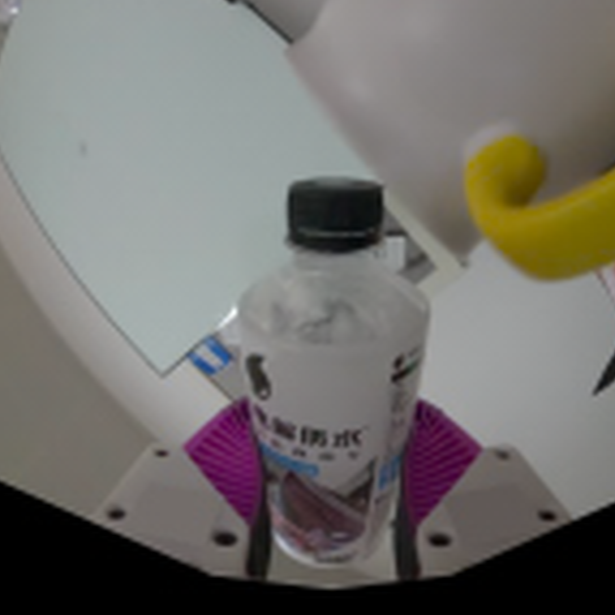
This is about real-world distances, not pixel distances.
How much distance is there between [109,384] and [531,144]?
6.736 feet

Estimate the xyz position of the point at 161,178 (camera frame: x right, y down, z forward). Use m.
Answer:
(-0.300, -0.249, 0.688)

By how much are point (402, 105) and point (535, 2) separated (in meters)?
0.037

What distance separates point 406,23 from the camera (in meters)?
0.055

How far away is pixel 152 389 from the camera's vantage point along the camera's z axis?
5.375 ft

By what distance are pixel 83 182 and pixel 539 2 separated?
0.967 meters

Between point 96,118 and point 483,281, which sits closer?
point 96,118

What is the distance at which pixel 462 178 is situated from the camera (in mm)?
66

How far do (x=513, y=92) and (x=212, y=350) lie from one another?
140.3cm

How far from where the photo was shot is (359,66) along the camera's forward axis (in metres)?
0.065

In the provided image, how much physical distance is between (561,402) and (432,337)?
0.630m

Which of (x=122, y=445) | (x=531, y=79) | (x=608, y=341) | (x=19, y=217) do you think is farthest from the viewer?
(x=122, y=445)

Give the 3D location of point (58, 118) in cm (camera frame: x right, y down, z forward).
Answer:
(-64.4, -43.7, 69.7)

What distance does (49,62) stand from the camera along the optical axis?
620 millimetres

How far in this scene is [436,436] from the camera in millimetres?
120

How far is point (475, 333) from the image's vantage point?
111.8cm

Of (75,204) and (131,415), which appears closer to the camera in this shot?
(75,204)

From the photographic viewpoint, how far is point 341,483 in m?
0.113

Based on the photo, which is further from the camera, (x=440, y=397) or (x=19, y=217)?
(x=19, y=217)

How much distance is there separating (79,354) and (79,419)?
1.127 ft

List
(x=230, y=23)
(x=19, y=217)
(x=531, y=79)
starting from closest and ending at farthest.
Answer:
(x=531, y=79) < (x=230, y=23) < (x=19, y=217)

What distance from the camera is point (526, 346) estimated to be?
1095 mm

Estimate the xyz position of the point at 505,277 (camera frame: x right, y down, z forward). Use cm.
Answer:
(58.5, -7.3, 100.8)
